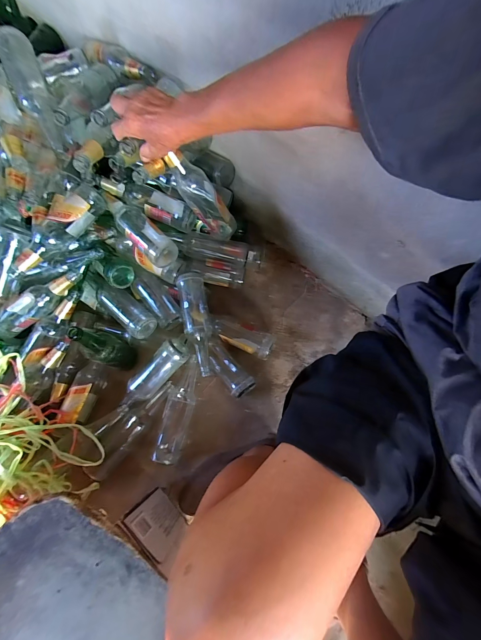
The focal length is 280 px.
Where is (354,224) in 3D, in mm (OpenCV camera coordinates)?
(244, -204, 604)

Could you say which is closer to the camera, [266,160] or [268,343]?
[266,160]

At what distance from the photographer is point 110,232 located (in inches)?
28.16

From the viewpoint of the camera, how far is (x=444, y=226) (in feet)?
1.518

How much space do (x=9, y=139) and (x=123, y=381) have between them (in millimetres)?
595

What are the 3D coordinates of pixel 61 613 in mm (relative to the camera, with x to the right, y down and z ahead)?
(-273, 451, 436)

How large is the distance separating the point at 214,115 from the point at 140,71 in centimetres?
45.2

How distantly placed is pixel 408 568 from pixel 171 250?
70.4cm

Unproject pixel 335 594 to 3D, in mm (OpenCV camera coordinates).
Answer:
(72, 208, 211)

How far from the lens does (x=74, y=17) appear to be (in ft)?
2.576

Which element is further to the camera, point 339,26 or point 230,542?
point 339,26

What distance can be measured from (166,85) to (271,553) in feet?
2.874

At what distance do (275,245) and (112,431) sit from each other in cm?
68.0

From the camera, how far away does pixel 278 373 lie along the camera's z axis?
0.767 m

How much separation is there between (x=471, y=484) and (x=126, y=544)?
1.614 ft

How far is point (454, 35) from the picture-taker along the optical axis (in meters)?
0.192

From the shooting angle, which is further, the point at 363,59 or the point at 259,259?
the point at 259,259

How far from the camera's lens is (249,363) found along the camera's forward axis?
76.9 centimetres

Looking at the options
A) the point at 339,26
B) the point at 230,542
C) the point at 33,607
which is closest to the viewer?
the point at 230,542

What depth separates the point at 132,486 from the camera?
2.420 ft

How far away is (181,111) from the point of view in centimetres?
42.9

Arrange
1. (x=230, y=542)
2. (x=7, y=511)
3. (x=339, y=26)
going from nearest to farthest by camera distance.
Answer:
(x=230, y=542), (x=339, y=26), (x=7, y=511)

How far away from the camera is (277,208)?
754 millimetres
